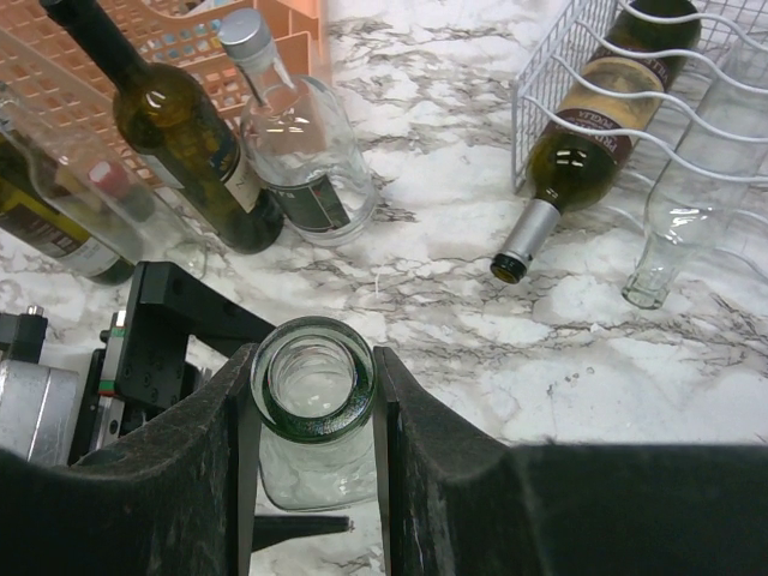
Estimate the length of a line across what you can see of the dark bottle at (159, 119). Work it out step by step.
Real size ≈ 6.8 cm
Opposite edges: (128, 143), (200, 89)
Size in the image = sqrt((200 - 128)^2 + (143 - 89)^2) = 90 px
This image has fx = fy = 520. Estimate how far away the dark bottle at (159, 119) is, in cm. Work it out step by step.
Distance = focal length * real size / size in the image = 520 * 6.8 / 90 = 39.3 cm
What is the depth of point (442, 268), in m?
0.489
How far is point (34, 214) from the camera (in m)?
0.457
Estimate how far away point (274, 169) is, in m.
0.428
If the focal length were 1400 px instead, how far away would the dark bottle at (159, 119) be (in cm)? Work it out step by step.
Distance = focal length * real size / size in the image = 1400 * 6.8 / 90 = 105.8 cm
